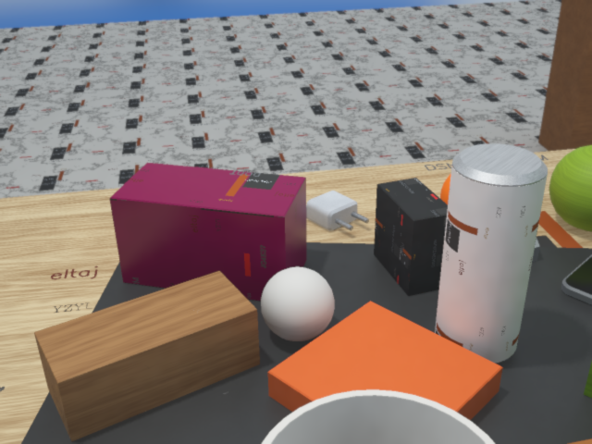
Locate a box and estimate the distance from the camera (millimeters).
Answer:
[410,234], 488 millimeters

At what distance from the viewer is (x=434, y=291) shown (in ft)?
1.688

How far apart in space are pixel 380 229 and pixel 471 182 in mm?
159

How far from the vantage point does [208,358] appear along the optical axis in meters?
0.420

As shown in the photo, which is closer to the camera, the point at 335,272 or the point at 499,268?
the point at 499,268

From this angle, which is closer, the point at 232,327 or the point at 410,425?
the point at 410,425

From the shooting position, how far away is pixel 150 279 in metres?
0.523

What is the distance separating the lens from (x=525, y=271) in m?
0.411

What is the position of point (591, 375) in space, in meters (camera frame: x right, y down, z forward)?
(0.174, 0.090, 0.408)

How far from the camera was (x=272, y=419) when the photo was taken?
15.90 inches

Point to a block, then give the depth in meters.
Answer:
(147, 351), 0.393 meters

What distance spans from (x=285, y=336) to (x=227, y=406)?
61 mm

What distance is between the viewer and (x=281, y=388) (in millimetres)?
407

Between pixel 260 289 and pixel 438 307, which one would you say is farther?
pixel 260 289

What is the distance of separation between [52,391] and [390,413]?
0.230m

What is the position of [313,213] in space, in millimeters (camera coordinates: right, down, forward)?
(15, -8, 604)

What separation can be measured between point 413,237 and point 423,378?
11.6 centimetres

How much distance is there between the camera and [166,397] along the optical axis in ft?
1.361

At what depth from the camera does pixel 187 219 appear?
1.600 ft
